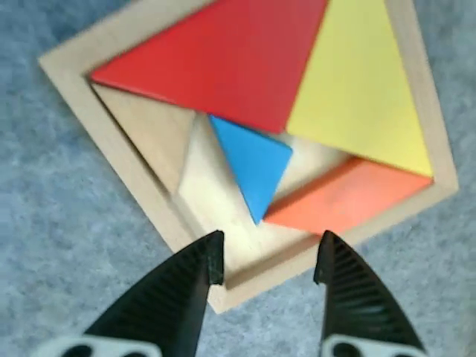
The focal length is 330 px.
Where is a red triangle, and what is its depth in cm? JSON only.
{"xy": [223, 59], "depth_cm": 11.3}
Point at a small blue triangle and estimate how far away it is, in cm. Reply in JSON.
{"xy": [256, 167], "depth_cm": 12.9}
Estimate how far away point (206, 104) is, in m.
0.117
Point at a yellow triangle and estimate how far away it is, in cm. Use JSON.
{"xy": [357, 89], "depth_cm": 12.4}
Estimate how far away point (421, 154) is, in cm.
13.7
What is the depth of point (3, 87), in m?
0.114
